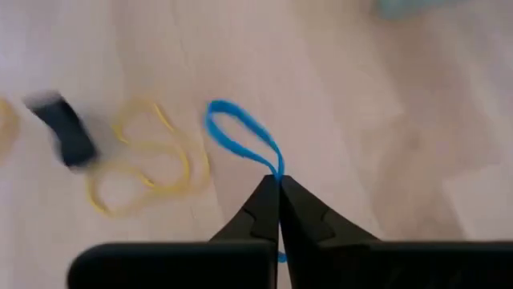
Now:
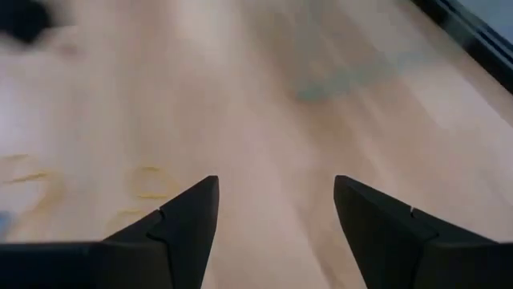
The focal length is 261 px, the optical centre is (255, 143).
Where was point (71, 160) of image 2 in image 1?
[45, 87]
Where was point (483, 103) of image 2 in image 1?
out of view
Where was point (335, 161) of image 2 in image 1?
[440, 130]
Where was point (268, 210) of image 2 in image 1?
[330, 193]
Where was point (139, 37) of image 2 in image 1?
out of view
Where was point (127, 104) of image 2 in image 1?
[126, 11]
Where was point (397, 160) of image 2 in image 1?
out of view
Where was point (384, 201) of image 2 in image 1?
on the gripper
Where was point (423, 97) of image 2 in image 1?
out of view
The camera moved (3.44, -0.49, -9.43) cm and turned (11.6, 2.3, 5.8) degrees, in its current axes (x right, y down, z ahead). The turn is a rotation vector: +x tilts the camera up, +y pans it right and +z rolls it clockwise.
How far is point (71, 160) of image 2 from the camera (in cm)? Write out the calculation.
In image 1: (45, 87)
Lens distortion: small
With the camera's turn undone = (45, 87) rotated by (-11.6, -2.3, -5.8) degrees = (28, 162)
Disparity in x = 28 - 71 = -43 px
Pixels from centre = 28 - 255 = -227 px
Depth = (focal length * move right - pixels from centre * move ahead) / disparity = (261 * 3.44 - (-227) * (-9.43)) / (-43) = (897.84 - 2140.61) / (-43) = -1242.77 / (-43) = 28.9 cm
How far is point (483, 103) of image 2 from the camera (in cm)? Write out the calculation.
In image 1: out of view, so can't triangulate
Depth by eye ~ 29.2 cm
